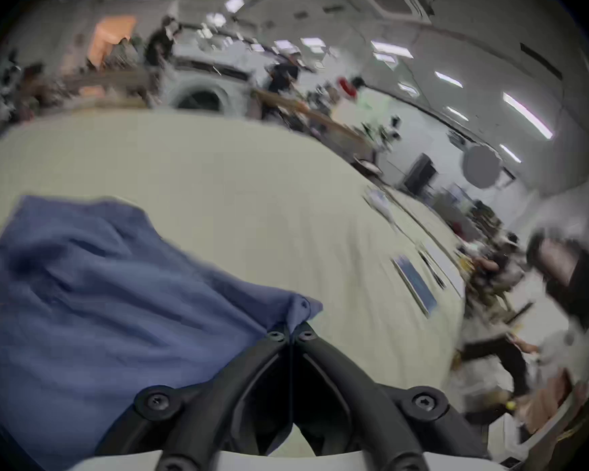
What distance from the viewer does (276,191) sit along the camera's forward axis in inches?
14.36

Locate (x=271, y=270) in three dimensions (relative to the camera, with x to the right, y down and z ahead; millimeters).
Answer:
(-27, 41, 220)

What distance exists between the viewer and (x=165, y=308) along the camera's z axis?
10.6cm

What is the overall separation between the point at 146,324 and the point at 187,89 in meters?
1.392

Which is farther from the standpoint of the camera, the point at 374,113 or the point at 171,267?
the point at 374,113

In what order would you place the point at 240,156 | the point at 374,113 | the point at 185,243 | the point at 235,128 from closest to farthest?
the point at 185,243 < the point at 240,156 < the point at 235,128 < the point at 374,113

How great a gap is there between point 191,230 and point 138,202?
3.51 inches

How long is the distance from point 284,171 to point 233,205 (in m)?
0.230

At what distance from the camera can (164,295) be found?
0.364 feet

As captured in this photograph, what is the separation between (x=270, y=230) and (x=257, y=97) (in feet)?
4.702

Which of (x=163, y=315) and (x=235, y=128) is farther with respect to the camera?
(x=235, y=128)

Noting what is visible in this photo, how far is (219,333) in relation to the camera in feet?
0.375

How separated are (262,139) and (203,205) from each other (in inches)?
19.12

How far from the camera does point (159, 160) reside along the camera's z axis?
0.915ft

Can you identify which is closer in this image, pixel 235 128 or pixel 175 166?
pixel 175 166

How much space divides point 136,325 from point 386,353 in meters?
0.267

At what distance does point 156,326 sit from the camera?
0.095 meters

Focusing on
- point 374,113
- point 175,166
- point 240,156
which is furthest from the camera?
point 374,113

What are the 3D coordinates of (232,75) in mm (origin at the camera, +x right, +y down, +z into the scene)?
(-405, -1070, 940)

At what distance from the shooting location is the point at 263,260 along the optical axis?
8.85 inches

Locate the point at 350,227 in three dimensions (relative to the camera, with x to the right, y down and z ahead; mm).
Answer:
(118, -16, 389)

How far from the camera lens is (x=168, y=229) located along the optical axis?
190 millimetres

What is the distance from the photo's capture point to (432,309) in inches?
12.43
